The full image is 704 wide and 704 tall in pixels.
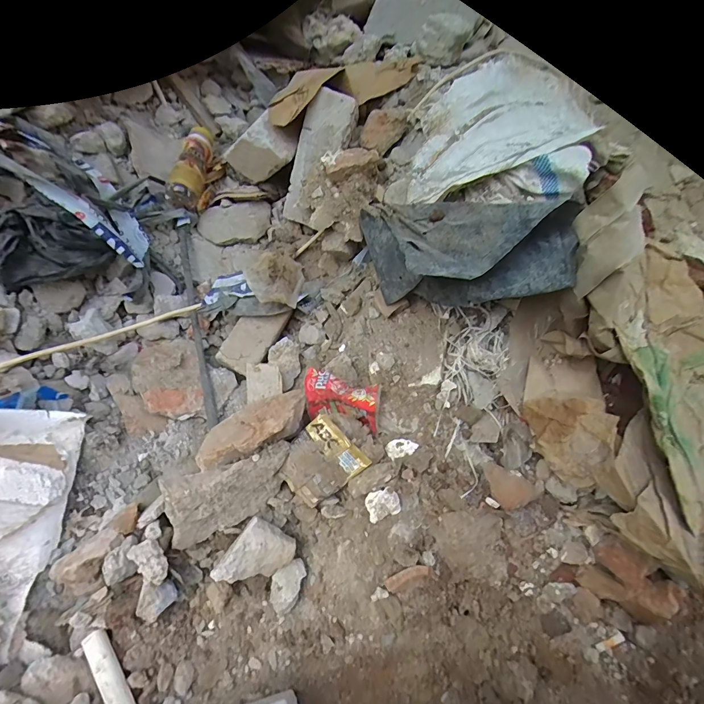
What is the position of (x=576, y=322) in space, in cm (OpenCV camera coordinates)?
(26.2, -3.4, 44.5)

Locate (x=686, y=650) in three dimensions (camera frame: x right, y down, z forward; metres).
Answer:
(0.399, 0.355, 0.454)

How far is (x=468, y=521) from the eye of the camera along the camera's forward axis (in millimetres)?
455

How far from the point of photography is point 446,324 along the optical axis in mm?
545

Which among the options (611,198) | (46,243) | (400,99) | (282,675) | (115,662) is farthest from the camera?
(400,99)

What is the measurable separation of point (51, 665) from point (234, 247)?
1.916 feet

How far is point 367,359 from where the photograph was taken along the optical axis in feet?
1.83

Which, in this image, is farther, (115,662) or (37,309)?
(37,309)

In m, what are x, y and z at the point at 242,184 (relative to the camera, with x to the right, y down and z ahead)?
(-0.192, -0.294, 0.669)

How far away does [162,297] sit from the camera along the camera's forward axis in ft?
1.97

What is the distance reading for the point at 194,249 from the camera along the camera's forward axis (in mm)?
657

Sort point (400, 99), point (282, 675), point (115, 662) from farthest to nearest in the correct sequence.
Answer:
point (400, 99) → point (282, 675) → point (115, 662)

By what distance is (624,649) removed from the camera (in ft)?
1.50

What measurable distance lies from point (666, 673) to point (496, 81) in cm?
78.8

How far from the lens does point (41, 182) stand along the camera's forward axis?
0.51m

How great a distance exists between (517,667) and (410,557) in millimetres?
168

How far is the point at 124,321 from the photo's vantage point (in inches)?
23.88

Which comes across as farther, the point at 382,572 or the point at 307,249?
the point at 307,249

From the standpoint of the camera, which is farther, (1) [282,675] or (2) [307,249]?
(2) [307,249]

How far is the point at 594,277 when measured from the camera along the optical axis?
15.05 inches

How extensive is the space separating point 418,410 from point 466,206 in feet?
0.86

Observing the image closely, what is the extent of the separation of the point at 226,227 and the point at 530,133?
48.0 cm

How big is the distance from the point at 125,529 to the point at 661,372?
65.6 centimetres
